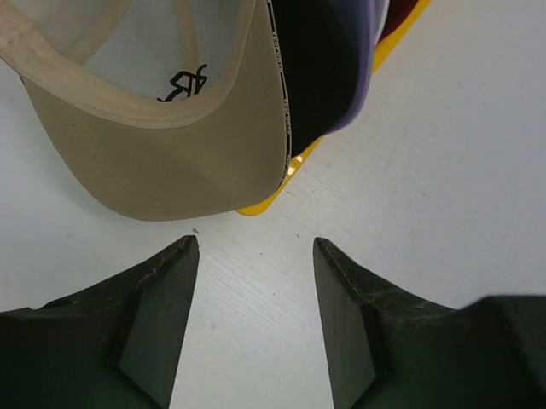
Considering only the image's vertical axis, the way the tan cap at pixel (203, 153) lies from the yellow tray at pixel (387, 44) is down.
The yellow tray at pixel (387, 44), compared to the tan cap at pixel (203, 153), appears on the right side in the image.
